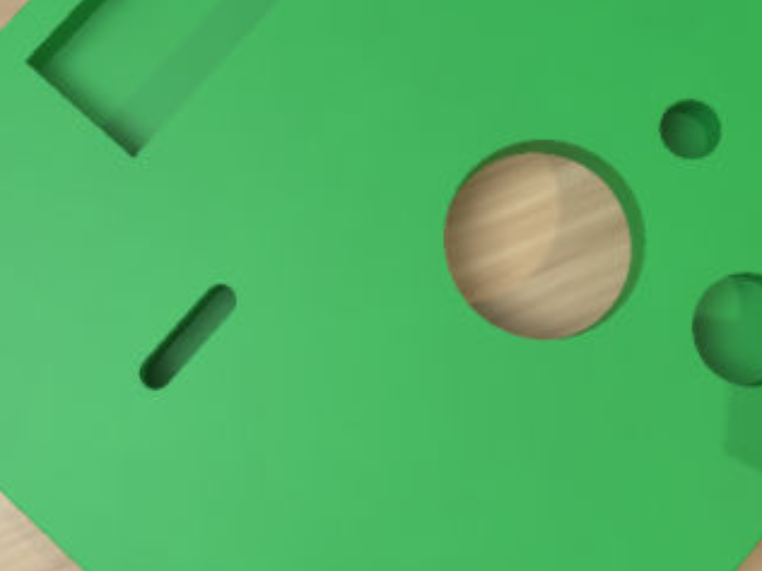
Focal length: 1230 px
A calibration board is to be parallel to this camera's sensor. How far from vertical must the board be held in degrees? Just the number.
86
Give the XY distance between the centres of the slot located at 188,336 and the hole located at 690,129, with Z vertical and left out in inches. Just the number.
4
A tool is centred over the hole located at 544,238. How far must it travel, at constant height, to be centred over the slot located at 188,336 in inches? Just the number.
3
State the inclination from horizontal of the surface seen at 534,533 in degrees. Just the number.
0
